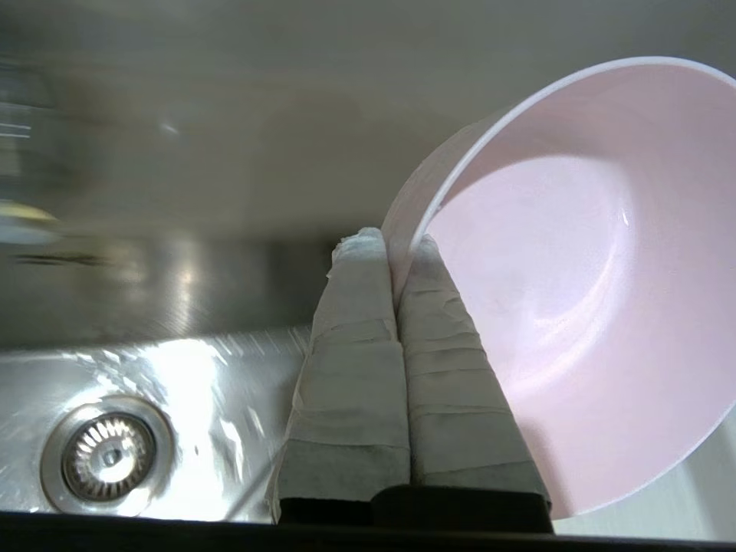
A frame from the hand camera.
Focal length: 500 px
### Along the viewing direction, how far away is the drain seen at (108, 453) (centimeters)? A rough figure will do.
46 centimeters

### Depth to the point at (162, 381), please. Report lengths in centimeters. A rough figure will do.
49 centimeters

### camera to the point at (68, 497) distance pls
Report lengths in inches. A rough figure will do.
17 inches

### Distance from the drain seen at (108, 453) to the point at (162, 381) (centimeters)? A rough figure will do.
8 centimeters

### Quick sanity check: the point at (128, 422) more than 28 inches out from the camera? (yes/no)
no

